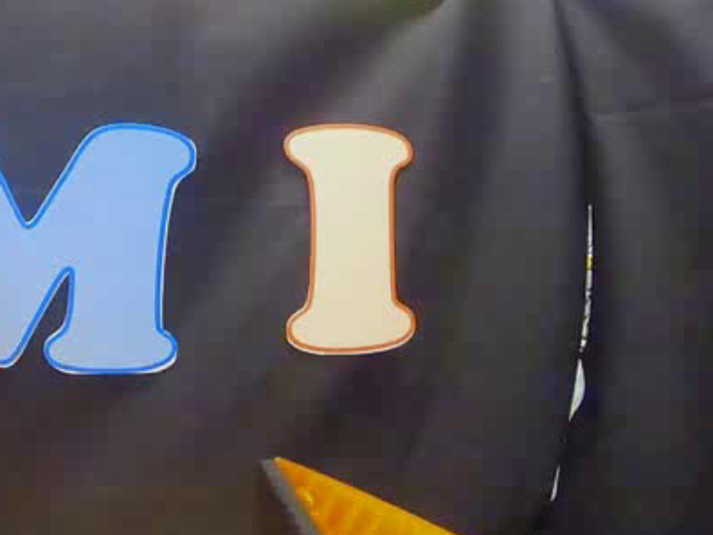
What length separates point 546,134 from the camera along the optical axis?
0.85m

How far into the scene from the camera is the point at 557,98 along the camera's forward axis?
0.86 metres

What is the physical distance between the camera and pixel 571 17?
0.87m

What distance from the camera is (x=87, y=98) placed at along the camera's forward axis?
578mm

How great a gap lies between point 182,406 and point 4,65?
501 millimetres

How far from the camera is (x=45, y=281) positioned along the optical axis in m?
0.55

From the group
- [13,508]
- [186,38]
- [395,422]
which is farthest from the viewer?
[395,422]

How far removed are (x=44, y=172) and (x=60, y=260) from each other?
0.12m

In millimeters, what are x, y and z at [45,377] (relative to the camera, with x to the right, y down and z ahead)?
(-327, 144, 552)

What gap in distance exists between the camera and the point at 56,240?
0.56 m

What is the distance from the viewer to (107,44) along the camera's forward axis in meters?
0.59

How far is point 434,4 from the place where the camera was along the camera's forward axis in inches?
31.60

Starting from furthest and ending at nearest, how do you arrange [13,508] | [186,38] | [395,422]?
[395,422], [186,38], [13,508]

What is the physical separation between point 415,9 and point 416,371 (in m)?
0.58

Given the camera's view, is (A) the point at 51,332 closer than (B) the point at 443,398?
Yes

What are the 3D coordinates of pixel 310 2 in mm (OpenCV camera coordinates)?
(-36, -396, 705)

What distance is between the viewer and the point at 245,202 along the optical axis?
26.22 inches

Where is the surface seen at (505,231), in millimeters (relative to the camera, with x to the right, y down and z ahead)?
(220, -53, 823)

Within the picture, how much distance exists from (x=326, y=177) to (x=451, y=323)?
0.940 ft

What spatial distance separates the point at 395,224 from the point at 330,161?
12.8 centimetres

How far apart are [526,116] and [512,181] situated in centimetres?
11.7

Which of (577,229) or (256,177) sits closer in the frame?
(256,177)

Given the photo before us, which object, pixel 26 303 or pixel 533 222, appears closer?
pixel 26 303
